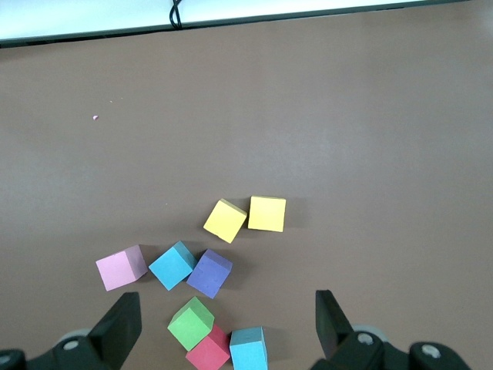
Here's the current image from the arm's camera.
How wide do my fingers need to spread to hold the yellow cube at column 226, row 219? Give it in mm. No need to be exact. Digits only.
58
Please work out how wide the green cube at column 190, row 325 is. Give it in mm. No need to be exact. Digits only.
77
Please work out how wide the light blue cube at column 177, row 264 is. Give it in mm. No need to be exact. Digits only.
76
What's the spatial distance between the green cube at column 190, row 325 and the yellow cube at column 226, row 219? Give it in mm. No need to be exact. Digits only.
210
